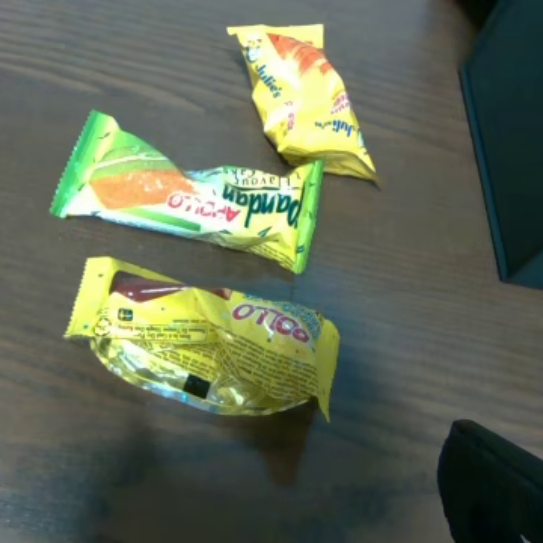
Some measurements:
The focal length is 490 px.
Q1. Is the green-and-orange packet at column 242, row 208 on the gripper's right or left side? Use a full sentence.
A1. From the hand's current position, the green-and-orange packet at column 242, row 208 is to the right.

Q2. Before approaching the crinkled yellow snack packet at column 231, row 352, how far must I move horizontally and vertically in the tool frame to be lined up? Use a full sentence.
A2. The sideways and vertical offset from the gripper's axis to the crinkled yellow snack packet at column 231, row 352 is 0.3 inches right and 1.4 inches down.

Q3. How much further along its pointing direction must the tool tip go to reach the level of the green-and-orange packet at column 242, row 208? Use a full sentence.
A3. For the fingertips to be even with the green-and-orange packet at column 242, row 208, the arm must advance 5.6 inches.

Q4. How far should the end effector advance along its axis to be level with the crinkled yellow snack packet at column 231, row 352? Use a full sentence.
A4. Projected onto the approach axis, the distance from the fingertips to the crinkled yellow snack packet at column 231, row 352 comes to 3.2 inches.

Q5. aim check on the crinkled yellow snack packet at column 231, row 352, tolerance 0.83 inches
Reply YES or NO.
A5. NO

